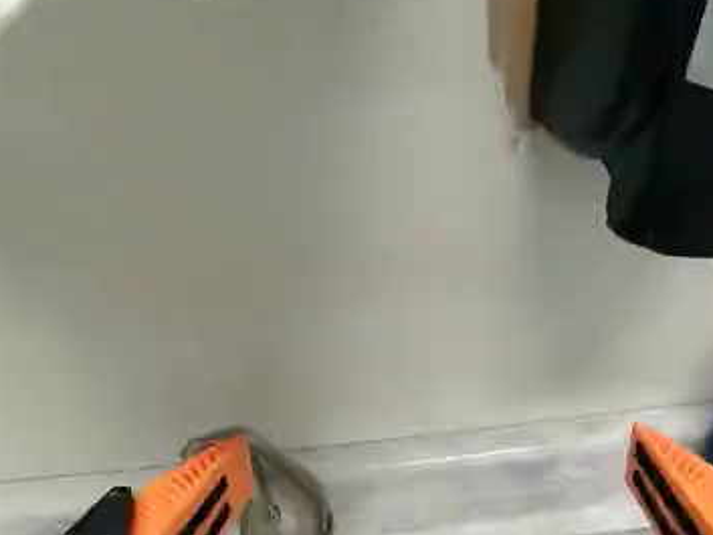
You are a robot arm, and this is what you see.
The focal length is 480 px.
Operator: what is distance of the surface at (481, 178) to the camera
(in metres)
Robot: Maybe 0.263 metres.
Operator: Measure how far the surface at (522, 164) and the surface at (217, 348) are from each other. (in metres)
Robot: About 0.221 metres, straight-line.
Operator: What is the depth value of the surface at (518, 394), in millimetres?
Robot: About 355 millimetres.
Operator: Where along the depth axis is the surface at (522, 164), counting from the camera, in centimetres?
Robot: It's 25.8 centimetres away.
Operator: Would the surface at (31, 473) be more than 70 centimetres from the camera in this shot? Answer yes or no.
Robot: No.
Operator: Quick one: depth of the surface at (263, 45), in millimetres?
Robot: 234 millimetres.
